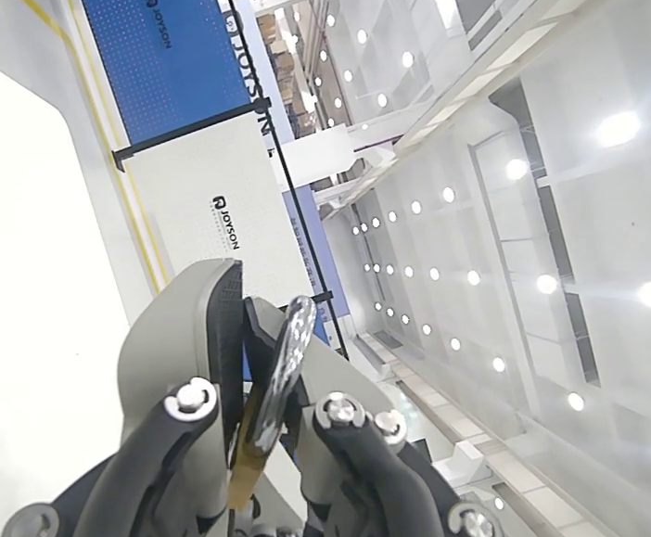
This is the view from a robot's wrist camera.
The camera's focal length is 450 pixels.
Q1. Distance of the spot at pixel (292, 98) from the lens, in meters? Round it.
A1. 7.36

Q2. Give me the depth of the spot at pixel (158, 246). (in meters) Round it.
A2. 2.85

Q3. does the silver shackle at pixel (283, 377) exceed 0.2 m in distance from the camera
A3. no

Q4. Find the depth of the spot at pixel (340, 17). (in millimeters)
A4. 7252

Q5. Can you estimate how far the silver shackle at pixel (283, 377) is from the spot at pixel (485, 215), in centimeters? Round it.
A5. 635

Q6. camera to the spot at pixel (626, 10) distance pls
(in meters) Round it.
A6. 3.88

